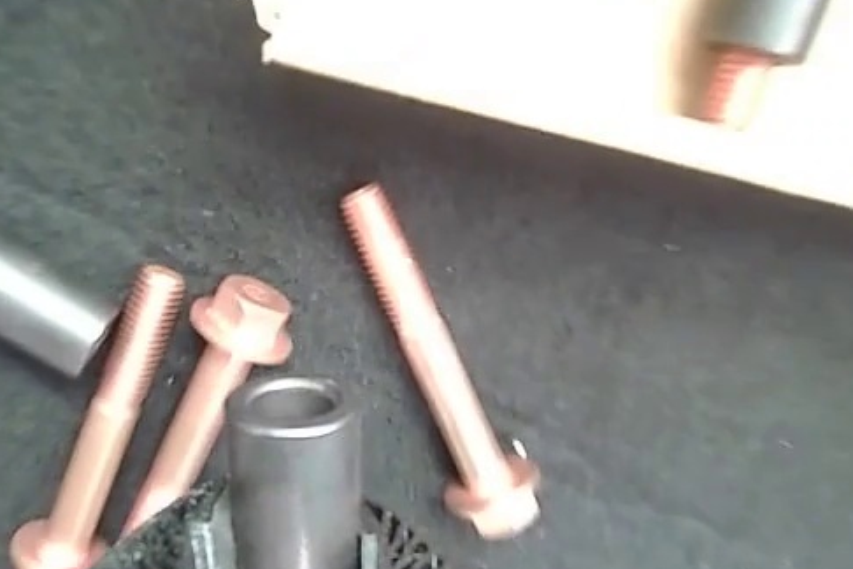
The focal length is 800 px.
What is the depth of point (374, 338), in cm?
17.1
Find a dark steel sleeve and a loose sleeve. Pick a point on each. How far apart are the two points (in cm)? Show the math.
Dark steel sleeve: at (290, 506), depth ≈ 11.8 cm
Loose sleeve: at (9, 294), depth ≈ 15.3 cm
Difference across the image ≈ 6.5 cm
Depth difference = 15.3 - 11.8 = 3.5 cm
Straight-line distance = √(difference across the image² + depth difference²) = √(6.5² + 3.5²) = 7.4 cm
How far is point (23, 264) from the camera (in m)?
0.156
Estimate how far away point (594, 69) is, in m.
0.151
